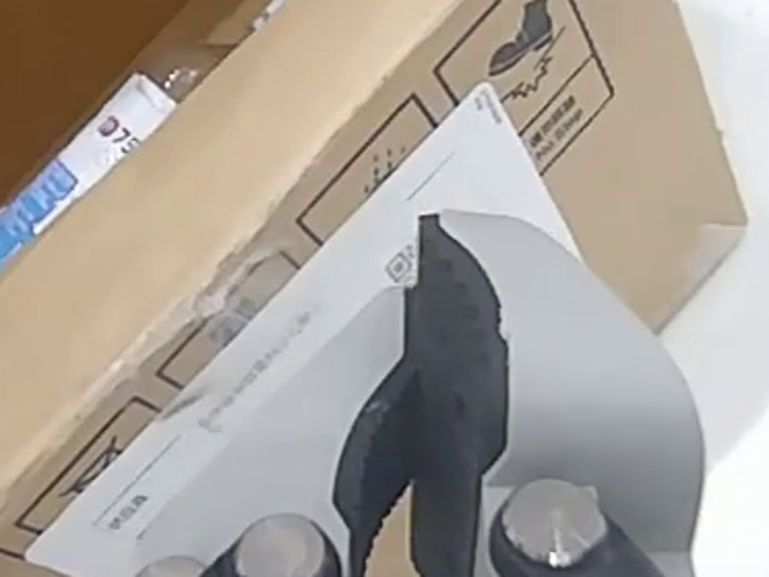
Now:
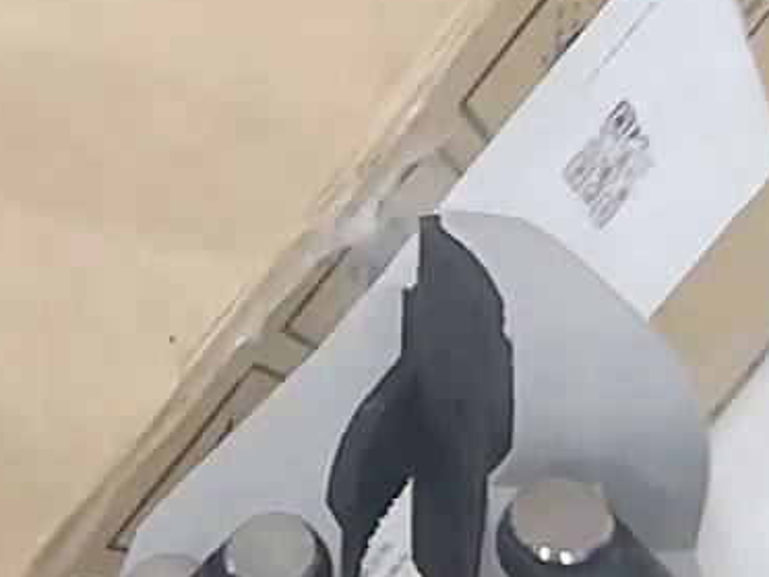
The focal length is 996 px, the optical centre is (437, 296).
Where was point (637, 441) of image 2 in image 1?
moved
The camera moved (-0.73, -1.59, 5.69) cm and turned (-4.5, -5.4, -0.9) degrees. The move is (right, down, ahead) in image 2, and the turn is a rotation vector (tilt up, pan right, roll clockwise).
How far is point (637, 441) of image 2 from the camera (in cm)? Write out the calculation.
Match in image 1: it moved, so can't triangulate
Depth ≈ 8.9 cm
